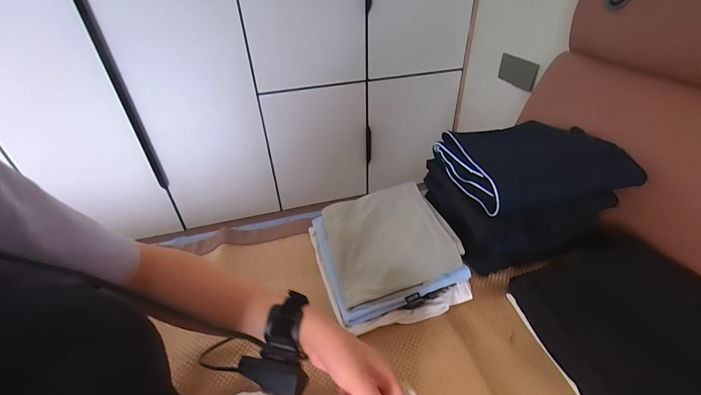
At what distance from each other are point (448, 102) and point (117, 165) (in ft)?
4.103

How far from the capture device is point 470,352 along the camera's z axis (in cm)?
49.9

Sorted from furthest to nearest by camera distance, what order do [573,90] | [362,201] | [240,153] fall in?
[240,153] → [573,90] → [362,201]

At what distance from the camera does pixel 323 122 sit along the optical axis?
1.378m

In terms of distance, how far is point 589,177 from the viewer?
1.778 feet

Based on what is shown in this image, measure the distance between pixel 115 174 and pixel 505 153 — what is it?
4.201ft

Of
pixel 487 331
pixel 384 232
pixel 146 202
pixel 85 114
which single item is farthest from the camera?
pixel 146 202

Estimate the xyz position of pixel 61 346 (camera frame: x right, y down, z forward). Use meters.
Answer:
(-0.219, 0.113, 0.247)

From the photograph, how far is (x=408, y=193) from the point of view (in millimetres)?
657

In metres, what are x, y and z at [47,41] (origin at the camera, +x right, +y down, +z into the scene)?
(-0.906, -0.466, 0.975)

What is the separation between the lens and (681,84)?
0.675 metres

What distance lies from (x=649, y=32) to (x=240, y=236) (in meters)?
0.934

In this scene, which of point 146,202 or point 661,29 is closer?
point 661,29

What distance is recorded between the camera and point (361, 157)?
1450mm

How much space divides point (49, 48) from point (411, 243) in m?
1.216

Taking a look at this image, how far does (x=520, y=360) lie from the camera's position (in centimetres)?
48.8

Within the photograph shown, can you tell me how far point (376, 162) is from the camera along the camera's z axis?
1.470 metres

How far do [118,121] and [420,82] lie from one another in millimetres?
1069

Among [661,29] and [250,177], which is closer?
[661,29]

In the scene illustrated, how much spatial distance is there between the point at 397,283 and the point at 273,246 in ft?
1.021

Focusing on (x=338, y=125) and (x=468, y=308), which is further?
(x=338, y=125)

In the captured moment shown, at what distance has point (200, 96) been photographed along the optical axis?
4.724 ft

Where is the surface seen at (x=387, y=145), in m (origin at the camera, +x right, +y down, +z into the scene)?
(0.161, -0.225, 1.417)
